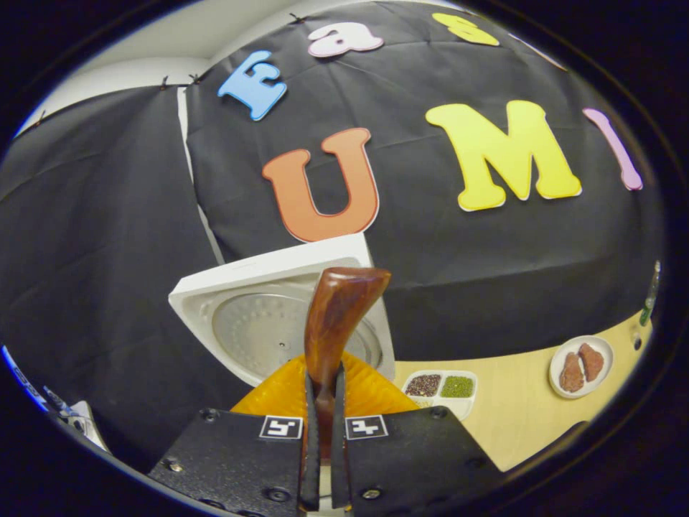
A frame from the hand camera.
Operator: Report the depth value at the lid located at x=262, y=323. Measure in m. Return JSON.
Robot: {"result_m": 0.195}
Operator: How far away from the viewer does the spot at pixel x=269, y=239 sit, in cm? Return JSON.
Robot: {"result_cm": 66.1}
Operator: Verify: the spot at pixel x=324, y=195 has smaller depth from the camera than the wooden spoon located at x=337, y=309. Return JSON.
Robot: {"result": false}
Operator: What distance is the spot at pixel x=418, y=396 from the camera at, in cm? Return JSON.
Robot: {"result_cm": 38.4}
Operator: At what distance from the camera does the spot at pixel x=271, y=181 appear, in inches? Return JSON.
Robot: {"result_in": 24.1}
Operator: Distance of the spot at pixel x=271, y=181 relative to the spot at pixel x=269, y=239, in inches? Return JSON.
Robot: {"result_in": 7.8}
